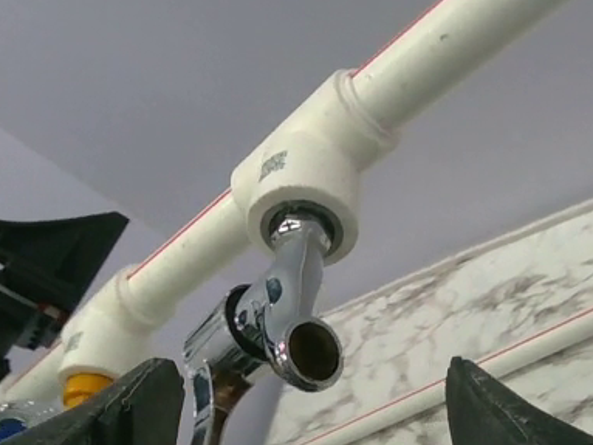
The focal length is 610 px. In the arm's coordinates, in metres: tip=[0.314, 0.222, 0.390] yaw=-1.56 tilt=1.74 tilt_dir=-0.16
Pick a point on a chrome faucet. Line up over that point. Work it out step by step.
Chrome faucet: pixel (262, 331)
Going straight down, the gripper lands at: (310, 377)
Offset right in the image ≈ -0.013 m
Offset up in the image ≈ 0.022 m
Image right, in the arm's axes = (cos(yaw), sin(yaw)) = (cos(-1.56), sin(-1.56)) = (0.011, -1.000)
Image up, in the arm's axes = (-sin(yaw), cos(yaw)) = (1.000, 0.011)
Move = offset right * image right + offset up * image up = -0.013 * (0.011, -1.000) + 0.022 * (1.000, 0.011) = (0.022, 0.013) m
Goal = tip + move = (0.314, 0.222) + (0.022, 0.013) = (0.336, 0.235) m
Distance to move = sqrt(0.022^2 + 0.013^2) = 0.026 m
Lined up already (within 0.02 m)? 0.026 >= 0.02, so no
